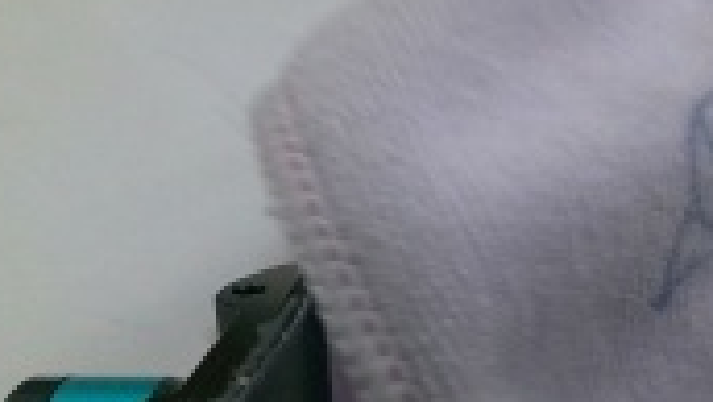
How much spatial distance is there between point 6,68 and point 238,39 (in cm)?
5.1

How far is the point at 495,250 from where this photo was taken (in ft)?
0.308

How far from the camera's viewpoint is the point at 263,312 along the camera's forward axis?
9.0 centimetres

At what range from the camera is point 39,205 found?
18.2cm

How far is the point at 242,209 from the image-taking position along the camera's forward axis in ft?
0.608

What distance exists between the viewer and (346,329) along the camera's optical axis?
0.094 m

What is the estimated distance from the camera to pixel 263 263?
175mm

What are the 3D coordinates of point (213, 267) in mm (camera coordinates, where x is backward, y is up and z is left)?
(-174, -13, 26)

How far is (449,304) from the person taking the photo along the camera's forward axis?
0.303 feet

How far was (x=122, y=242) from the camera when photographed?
0.580ft

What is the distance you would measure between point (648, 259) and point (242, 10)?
15.6cm

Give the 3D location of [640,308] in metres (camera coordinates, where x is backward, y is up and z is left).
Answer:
(-0.104, -0.013, -0.034)

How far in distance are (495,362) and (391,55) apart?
0.043 meters

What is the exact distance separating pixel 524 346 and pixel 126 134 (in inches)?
4.97

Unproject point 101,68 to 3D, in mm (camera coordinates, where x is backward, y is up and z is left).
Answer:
(-214, 29, 56)

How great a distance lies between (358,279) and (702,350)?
0.046 meters

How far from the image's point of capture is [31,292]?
0.546 feet
